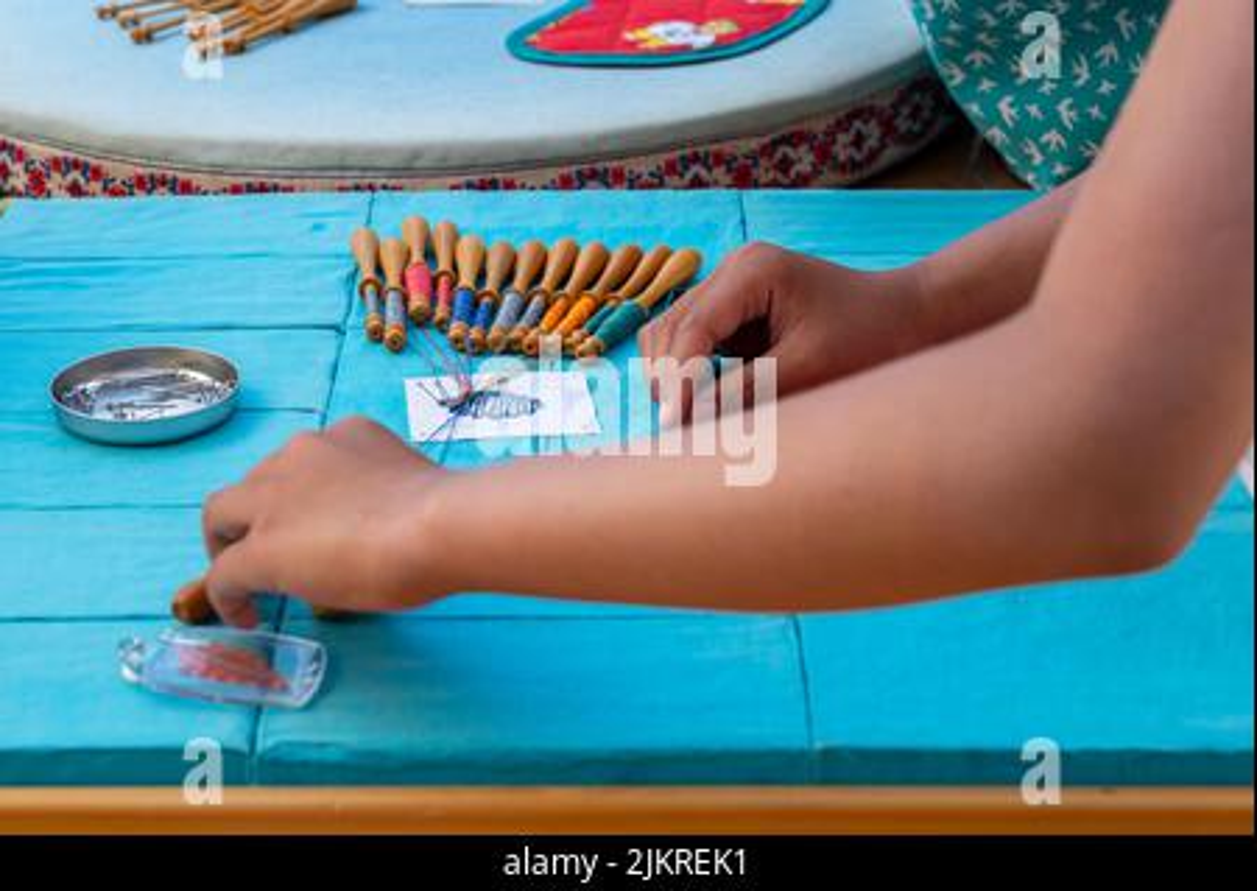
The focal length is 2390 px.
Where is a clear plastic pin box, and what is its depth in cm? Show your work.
Position in the image: (227, 666)
Edges: (118, 657), (322, 671)
Size in the image = sqrt((322 - 118)^2 + (671 - 657)^2) = 204 px
Real size: about 7.4 cm
Distance from the camera = focal length * real size / size in the image = 2390 * 7.4 / 204 = 86.7 cm
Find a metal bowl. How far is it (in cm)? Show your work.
Position in the image: (146, 395)
Edges: (54, 400), (238, 386)
Size in the image = sqrt((238 - 54)^2 + (400 - 386)^2) = 185 px
Real size: about 8.0 cm
Distance from the camera = focal length * real size / size in the image = 2390 * 8.0 / 185 = 103.4 cm
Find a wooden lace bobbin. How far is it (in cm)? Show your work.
Position in the image: (641, 305)
Edges: (579, 356), (696, 252)
Size in the image = sqrt((696 - 579)^2 + (356 - 252)^2) = 157 px
Real size: about 7.1 cm
Distance from the camera = focal length * real size / size in the image = 2390 * 7.1 / 157 = 108.1 cm
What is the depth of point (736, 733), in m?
0.844
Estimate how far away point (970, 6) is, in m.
1.599
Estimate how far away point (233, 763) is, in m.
0.841
